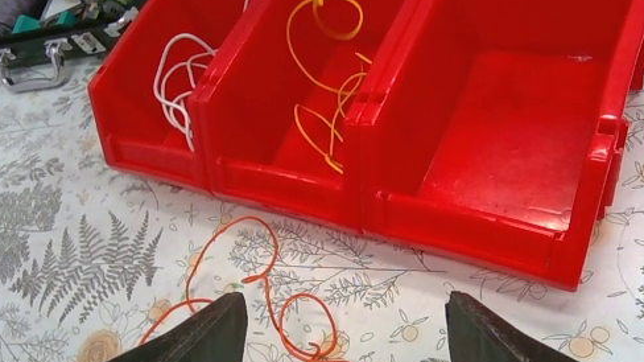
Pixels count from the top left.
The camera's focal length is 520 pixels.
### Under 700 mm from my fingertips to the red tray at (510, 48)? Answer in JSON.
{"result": true}

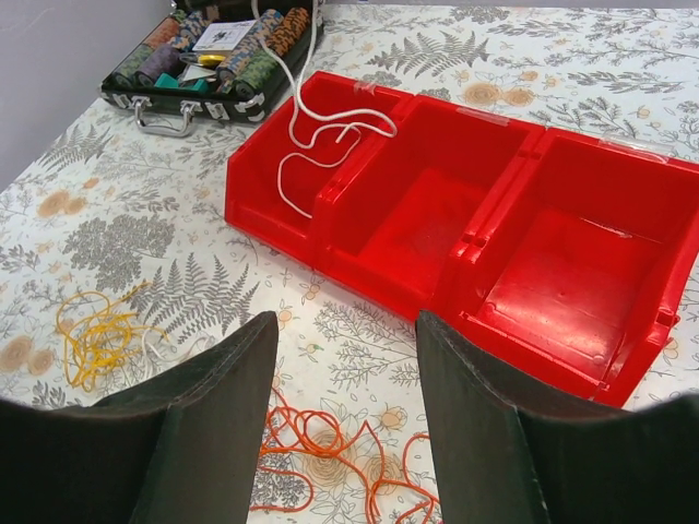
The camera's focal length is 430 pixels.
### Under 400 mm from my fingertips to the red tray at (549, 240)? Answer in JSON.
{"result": true}

